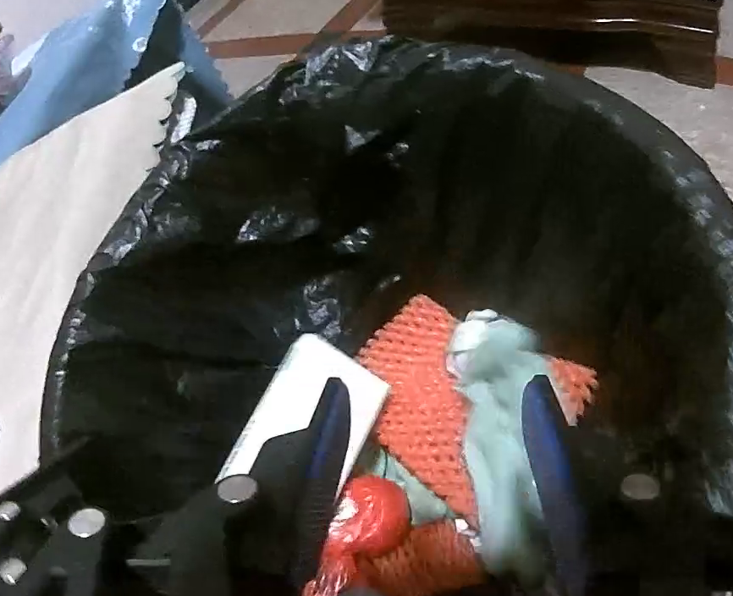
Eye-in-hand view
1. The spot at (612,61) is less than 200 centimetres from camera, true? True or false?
True.
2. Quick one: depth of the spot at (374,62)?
It's 26.5 centimetres away.
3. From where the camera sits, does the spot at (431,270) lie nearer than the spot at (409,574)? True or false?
False.
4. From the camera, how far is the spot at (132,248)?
Depth: 28.0 centimetres.
